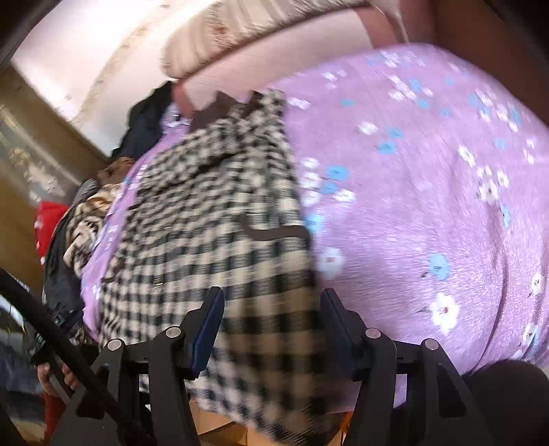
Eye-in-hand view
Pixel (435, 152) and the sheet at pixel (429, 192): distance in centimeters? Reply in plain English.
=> About 6.1 centimetres.
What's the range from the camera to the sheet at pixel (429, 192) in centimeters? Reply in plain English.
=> Somewhere near 15.2 centimetres.
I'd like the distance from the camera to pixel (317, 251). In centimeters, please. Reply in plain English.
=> The depth is 18.3 centimetres.
